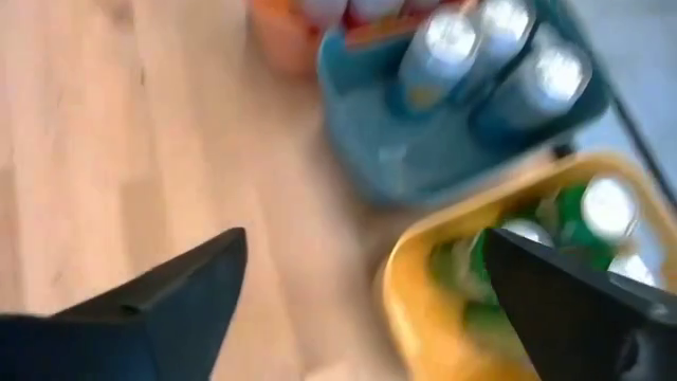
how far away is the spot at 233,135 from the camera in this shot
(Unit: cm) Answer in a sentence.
Looking through the camera, the spot at 233,135 is about 40.4 centimeters away.
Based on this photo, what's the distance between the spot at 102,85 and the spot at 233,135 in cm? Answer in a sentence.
The distance of the spot at 102,85 from the spot at 233,135 is about 16.6 centimeters.
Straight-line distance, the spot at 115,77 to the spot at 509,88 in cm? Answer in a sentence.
Going straight from the spot at 115,77 to the spot at 509,88 covers 44.9 centimeters.
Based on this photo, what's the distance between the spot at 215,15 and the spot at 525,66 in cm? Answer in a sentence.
The segment joining the spot at 215,15 and the spot at 525,66 has a length of 38.0 centimeters.
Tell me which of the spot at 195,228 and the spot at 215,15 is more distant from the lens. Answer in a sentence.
Given the spot at 195,228 and the spot at 215,15, the farther one from the lens is the spot at 215,15.
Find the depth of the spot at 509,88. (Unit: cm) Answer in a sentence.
The camera sees the spot at 509,88 at a depth of 35.8 centimeters.
